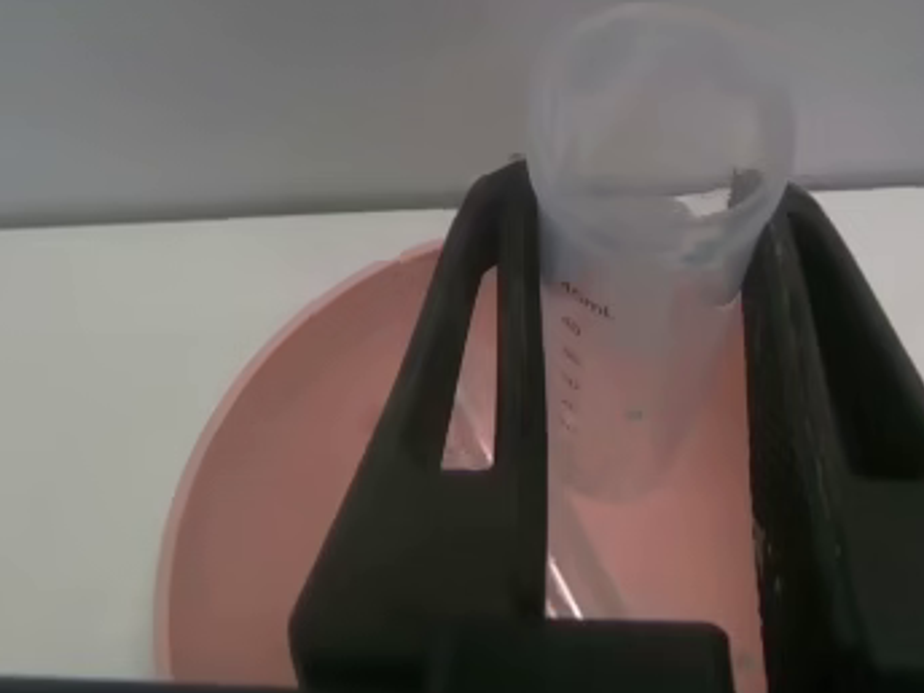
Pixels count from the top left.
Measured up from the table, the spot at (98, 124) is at 1.9 in.
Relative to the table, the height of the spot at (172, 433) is 0.0 in.
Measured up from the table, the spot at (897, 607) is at 7.0 in.
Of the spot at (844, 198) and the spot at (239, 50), the spot at (844, 198) is lower.
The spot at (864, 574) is 7.0 in above the table.
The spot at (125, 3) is 3.7 in above the table.
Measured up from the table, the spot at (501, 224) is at 6.1 in.
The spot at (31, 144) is 1.6 in above the table.
